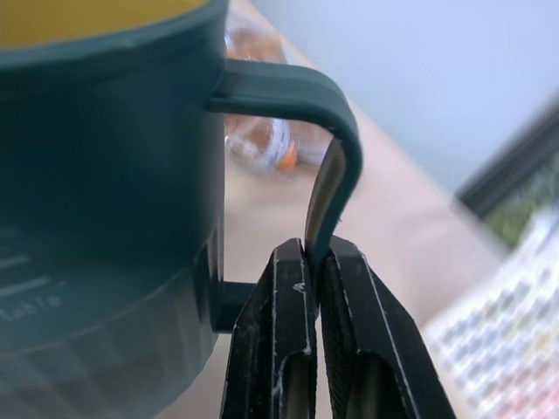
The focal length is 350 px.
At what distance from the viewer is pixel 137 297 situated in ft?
0.238

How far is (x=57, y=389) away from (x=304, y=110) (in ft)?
0.278

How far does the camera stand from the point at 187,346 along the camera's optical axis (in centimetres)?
9.4

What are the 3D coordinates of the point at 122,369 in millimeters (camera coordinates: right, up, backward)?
(-38, -40, -84)

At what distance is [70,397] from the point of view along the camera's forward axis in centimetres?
8.3

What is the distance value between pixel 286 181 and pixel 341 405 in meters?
0.236

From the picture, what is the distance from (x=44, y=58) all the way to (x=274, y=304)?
5.3 cm

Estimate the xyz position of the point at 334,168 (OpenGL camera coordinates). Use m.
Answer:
(0.012, 0.008, -0.070)

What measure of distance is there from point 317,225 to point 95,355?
0.188 feet

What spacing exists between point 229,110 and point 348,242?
1.64 inches

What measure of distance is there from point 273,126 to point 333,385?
0.229 meters

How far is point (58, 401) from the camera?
3.26 inches

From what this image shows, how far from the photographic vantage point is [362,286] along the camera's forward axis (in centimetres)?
6.8

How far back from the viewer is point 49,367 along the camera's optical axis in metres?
0.075

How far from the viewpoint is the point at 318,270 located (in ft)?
0.269

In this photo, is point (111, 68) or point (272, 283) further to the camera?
point (272, 283)

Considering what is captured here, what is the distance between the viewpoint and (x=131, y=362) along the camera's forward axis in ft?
0.277

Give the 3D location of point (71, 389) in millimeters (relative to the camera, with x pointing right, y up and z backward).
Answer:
(-49, -43, -81)

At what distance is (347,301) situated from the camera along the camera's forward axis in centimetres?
6.5
